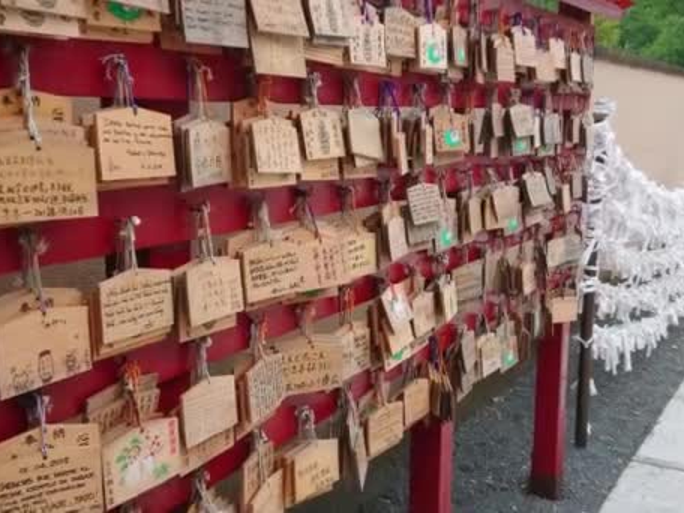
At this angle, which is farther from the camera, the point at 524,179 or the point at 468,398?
the point at 468,398

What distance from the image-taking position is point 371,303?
1691 mm

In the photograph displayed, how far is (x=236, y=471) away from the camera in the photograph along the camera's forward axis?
1.41m

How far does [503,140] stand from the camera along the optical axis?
2195mm

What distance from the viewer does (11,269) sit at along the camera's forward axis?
952mm

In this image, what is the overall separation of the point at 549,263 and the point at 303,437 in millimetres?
1306

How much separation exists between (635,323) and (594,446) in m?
1.08

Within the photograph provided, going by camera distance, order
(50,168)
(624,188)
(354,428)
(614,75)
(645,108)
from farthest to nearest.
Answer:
(645,108)
(614,75)
(624,188)
(354,428)
(50,168)

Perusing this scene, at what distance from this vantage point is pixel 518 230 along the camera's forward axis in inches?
92.1

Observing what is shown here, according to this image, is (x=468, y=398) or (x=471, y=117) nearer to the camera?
(x=471, y=117)

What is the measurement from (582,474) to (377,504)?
2.82 feet

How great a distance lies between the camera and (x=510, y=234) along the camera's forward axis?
237 cm

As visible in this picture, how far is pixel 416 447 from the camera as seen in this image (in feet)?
6.95

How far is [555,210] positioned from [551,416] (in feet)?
2.43

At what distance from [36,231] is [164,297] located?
0.21 m

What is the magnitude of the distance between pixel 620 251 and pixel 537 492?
1.42 meters

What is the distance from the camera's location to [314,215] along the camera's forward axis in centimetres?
147

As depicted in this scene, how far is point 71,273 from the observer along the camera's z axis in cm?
170

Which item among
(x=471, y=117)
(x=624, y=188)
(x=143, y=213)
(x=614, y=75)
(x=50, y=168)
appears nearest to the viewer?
(x=50, y=168)

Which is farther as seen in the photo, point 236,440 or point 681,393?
point 681,393

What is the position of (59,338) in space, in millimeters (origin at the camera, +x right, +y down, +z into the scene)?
(-351, 101, 959)

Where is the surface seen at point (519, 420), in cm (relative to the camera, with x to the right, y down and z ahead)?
(84, 77, 367)

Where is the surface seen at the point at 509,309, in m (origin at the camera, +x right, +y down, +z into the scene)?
(0.51, 0.16, 2.40)
